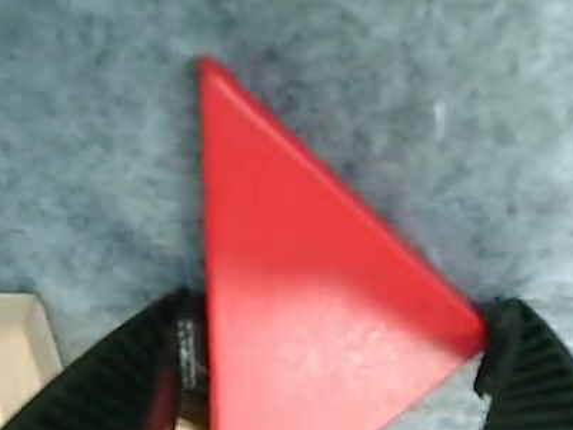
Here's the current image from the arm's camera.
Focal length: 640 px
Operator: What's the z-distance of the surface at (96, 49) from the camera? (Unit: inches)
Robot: About 3.5 in.
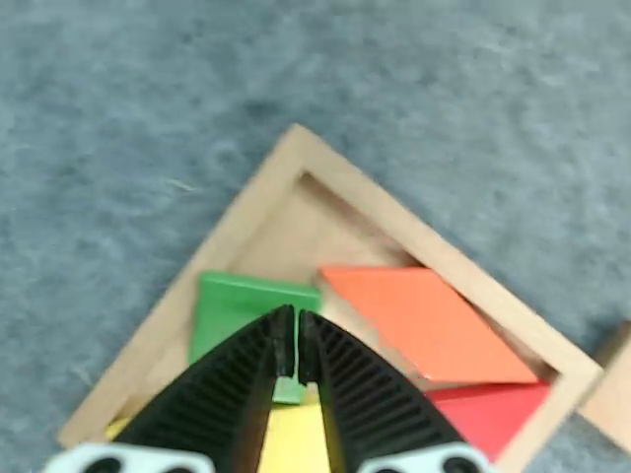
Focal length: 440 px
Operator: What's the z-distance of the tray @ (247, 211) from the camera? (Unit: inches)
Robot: About 5.2 in.
